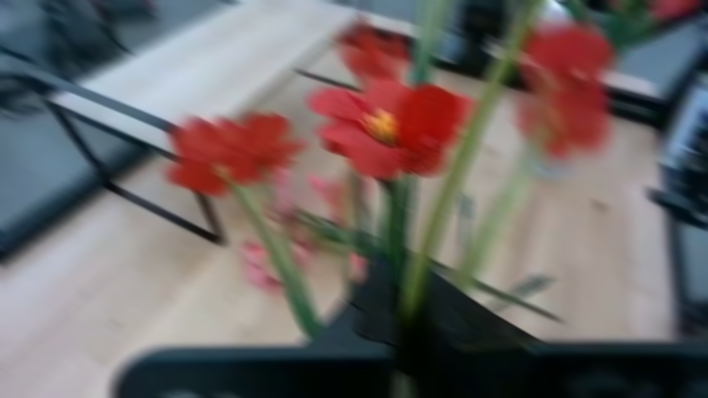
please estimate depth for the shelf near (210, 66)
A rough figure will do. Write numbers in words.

four hundred fifty-four millimetres

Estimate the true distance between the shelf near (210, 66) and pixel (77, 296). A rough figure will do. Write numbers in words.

three hundred thirteen millimetres

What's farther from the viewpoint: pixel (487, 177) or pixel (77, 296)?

pixel (487, 177)

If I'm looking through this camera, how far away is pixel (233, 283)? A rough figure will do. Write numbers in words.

four hundred nineteen millimetres

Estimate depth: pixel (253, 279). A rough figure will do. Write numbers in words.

four hundred twenty-three millimetres

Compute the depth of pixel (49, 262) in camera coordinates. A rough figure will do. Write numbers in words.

four hundred twenty-seven millimetres

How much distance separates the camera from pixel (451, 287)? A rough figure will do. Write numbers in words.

eighty millimetres

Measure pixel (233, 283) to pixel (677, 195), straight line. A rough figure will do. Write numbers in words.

six hundred thirty-five millimetres

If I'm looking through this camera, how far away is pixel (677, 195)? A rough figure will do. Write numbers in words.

five hundred twenty-three millimetres

